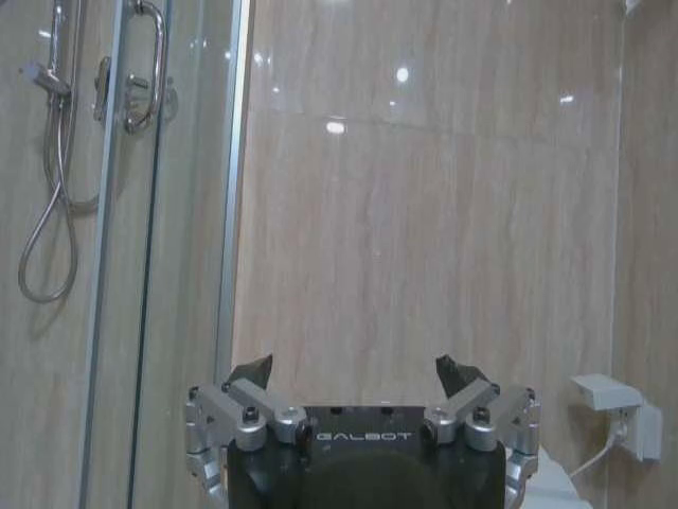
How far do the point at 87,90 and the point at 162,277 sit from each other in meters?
0.599

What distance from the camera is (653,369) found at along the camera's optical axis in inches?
32.51

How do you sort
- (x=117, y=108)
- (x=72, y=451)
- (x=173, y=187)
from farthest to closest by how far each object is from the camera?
(x=72, y=451), (x=173, y=187), (x=117, y=108)

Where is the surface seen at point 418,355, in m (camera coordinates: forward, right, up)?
(0.948, 0.224, -0.202)

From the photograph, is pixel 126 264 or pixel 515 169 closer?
pixel 126 264

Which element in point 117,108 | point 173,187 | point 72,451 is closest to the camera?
point 117,108

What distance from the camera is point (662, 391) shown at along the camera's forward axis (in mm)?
799

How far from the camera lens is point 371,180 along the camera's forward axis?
959 millimetres

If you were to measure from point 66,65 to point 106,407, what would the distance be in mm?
793

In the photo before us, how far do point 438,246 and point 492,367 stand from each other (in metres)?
0.295

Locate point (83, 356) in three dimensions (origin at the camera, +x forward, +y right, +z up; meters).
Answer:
(0.918, -0.680, -0.197)

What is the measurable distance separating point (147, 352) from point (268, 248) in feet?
1.353

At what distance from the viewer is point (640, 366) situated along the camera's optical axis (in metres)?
0.861

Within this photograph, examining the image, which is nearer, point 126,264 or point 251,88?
point 126,264

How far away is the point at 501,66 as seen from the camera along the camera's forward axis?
97.0 centimetres

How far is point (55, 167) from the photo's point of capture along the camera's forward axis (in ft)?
3.069

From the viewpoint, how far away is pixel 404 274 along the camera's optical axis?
0.954 metres

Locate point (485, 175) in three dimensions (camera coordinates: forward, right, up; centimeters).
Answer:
(96.2, 41.8, 17.6)

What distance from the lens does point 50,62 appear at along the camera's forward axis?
90.7 centimetres

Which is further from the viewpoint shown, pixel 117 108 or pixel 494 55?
pixel 494 55

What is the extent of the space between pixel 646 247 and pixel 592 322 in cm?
19.6

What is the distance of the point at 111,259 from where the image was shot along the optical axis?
0.545m

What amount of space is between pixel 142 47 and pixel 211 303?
48.2 cm
